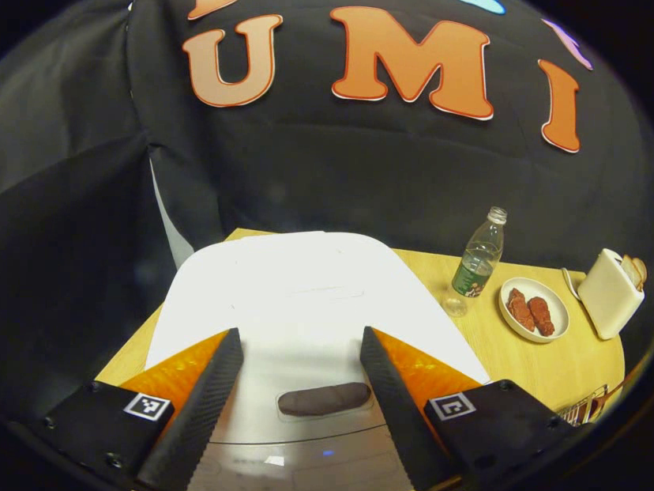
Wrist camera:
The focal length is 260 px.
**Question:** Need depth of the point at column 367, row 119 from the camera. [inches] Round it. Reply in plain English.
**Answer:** The camera is separated from the point at column 367, row 119 by 19 in.

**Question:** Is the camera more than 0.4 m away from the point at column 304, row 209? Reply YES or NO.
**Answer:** YES

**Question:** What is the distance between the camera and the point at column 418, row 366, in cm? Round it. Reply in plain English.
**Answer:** Seen from the camera, the point at column 418, row 366 lies at a depth of 11 cm.

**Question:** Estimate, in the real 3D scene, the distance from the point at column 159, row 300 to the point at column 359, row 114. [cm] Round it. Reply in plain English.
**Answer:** The straight-line distance between the point at column 159, row 300 and the point at column 359, row 114 is 101 cm.

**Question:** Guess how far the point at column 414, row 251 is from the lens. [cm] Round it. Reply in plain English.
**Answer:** The z-distance from the camera to the point at column 414, row 251 is 66 cm.

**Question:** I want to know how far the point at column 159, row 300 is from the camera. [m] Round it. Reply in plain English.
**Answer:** Relative to the camera, the point at column 159, row 300 sits at a depth of 0.83 m.

